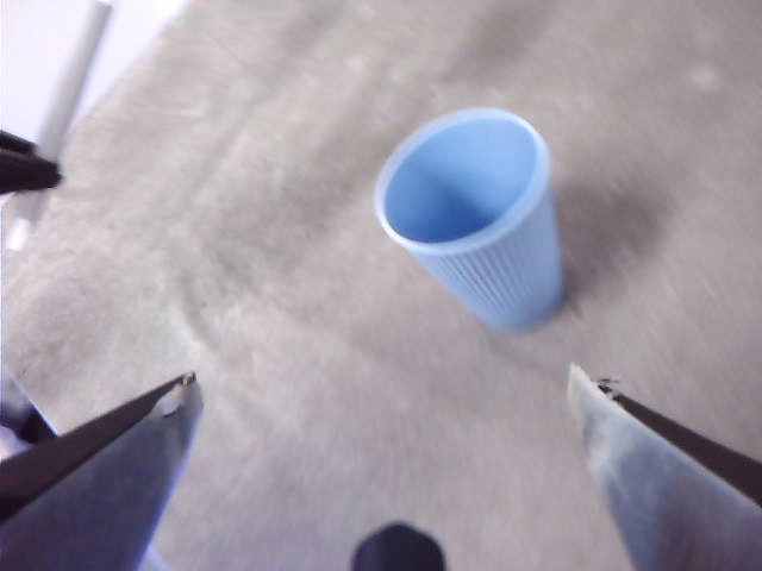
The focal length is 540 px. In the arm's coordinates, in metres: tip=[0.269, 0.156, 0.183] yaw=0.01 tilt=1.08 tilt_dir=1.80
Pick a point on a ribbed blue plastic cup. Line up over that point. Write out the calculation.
Ribbed blue plastic cup: at (464, 199)
Going straight down, the gripper lands at: (521, 543)
Gap right in the picture ≈ 0.006 m (measured parallel to the ground, though from here the point appears left of the landing spot)
Gap up in the picture ≈ 0.166 m
Picture right, in the arm's axes = (cos(yaw), sin(yaw)) = (cos(0.01), sin(0.01)) = (1.000, 0.010)
Picture up, in the arm's axes = (-sin(yaw), cos(yaw)) = (-0.010, 1.000)
Move = gap right · picture right + gap up · picture up = 0.006 · (1.000, 0.010) + 0.166 · (-0.010, 1.000) = (0.004, 0.166) m
Target = tip + move = (0.269, 0.156) + (0.004, 0.166) = (0.273, 0.322) m
Length of the move = √(0.004² + 0.166²) = 0.166 m
Already lined up (within 0.02 m)? 0.166 ≥ 0.02, so no
